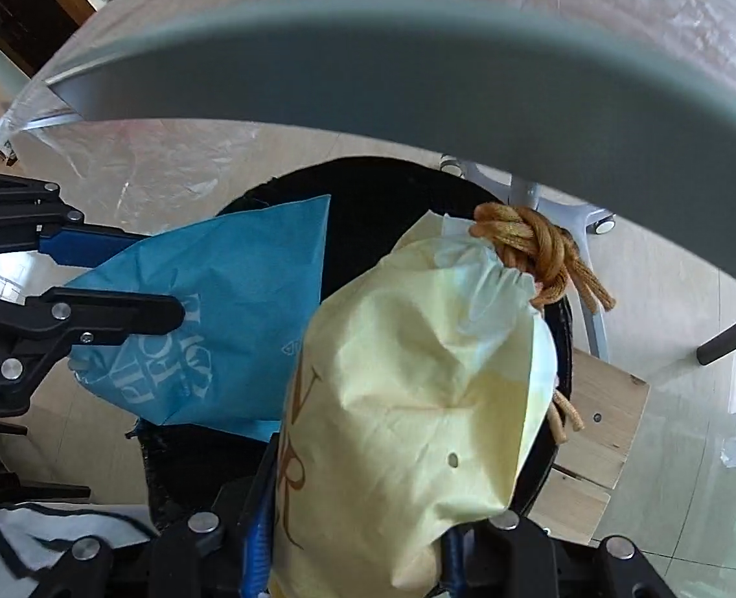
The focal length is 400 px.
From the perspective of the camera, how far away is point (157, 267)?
13.1cm

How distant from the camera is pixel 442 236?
8.6 centimetres

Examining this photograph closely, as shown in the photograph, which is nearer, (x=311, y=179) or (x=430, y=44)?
(x=430, y=44)

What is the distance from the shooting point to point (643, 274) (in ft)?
3.241

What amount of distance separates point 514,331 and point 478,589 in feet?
0.155

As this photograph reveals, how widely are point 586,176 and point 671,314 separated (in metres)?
1.192

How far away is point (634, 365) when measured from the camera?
0.905 metres

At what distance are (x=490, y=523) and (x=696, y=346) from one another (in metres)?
1.249

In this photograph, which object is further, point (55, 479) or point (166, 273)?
point (55, 479)

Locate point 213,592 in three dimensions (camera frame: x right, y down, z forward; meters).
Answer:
(-0.028, 0.051, 0.053)

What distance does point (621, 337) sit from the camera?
3.081 feet

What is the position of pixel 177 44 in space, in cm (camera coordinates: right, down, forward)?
(-5.6, -8.0, 9.4)

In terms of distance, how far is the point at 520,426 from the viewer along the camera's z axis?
6.4 centimetres

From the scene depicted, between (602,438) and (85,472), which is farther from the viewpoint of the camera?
(85,472)

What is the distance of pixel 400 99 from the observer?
3.54 inches

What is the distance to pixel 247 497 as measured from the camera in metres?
0.076

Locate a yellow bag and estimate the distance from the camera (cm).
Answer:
(419, 408), 6.7 cm
